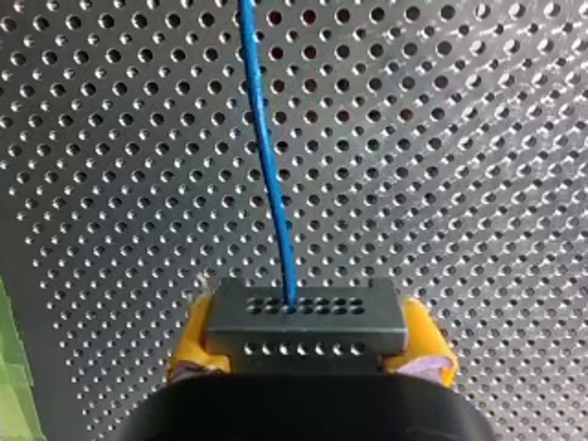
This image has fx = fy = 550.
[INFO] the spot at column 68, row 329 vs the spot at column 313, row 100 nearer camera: the spot at column 313, row 100
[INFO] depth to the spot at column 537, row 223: 389 millimetres
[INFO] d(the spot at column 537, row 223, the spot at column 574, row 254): 41 millimetres
